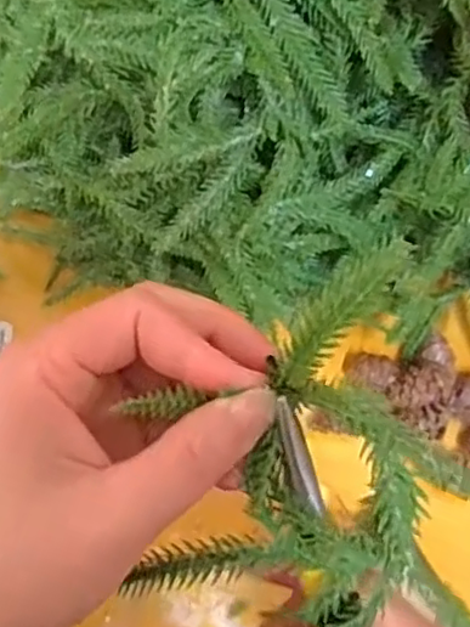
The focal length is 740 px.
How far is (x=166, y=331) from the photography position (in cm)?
19.7

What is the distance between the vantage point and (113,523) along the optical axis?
0.186m

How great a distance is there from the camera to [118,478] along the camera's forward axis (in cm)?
18.8

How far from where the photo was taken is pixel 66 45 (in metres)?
0.328

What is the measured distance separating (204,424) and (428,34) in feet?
0.818

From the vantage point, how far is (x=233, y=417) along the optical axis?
0.641 feet

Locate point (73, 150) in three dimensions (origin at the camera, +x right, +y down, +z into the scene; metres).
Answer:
(-0.083, -0.083, 0.374)

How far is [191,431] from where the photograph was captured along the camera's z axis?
0.631ft

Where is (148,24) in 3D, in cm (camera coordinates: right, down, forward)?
(-3.7, -12.4, 31.5)

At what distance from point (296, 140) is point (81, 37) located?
0.350 ft

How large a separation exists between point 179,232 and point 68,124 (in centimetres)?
8.8

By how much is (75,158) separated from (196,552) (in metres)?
0.228

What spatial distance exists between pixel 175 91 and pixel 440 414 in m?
0.228

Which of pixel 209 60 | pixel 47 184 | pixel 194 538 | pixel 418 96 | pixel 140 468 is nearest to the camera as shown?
pixel 140 468

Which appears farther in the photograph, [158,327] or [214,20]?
[214,20]

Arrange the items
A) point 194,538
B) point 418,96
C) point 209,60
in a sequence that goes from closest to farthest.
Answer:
point 194,538 → point 209,60 → point 418,96

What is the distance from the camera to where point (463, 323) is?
0.451 metres

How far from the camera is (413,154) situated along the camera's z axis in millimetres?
359

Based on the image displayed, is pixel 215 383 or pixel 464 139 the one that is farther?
pixel 464 139

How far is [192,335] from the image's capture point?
0.651 feet

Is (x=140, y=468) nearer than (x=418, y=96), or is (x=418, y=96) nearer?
(x=140, y=468)

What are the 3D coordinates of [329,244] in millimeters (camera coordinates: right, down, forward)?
(51, -37, 405)

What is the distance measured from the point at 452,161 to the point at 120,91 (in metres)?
0.154
